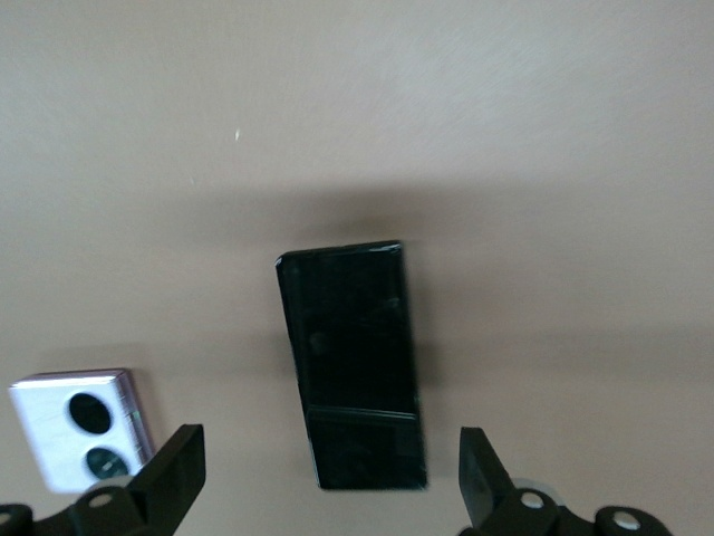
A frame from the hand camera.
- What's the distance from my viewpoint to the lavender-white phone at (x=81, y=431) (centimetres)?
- Its depth is about 28.1 cm.
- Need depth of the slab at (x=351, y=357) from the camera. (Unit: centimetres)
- About 24.1 cm from the camera.
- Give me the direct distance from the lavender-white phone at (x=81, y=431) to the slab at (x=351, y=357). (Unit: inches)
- Approximately 7.5 in.
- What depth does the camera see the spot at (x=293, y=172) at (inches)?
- 9.1 in.
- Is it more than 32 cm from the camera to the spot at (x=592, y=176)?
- no
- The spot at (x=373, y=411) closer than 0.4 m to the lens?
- yes
